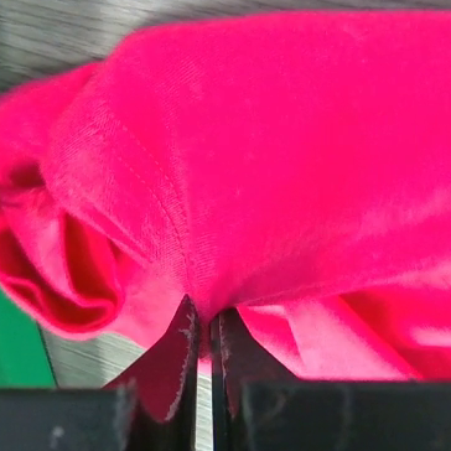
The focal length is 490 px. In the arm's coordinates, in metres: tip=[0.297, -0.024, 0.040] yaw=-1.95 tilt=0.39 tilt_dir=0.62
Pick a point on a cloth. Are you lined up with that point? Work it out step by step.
Cloth: pixel (343, 170)
Going straight down, the gripper lands at: (222, 279)
Error right in the image ~ 0.032 m
Error up in the image ~ 0.044 m
Image right, in the arm's axes = (cos(yaw), sin(yaw)) = (cos(-1.95), sin(-1.95)) = (-0.370, -0.929)
Image up, in the arm's axes = (-sin(yaw), cos(yaw)) = (0.929, -0.370)
Move = error right * image right + error up * image up = 0.032 * (-0.370, -0.929) + 0.044 * (0.929, -0.370) = (0.029, -0.046) m
Goal = tip + move = (0.297, -0.024) + (0.029, -0.046) = (0.326, -0.070) m
Length of the move = sqrt(0.029**2 + (-0.046)**2) = 0.054 m
Lined up (within 0.02 m)? 0.054 >= 0.02, so no
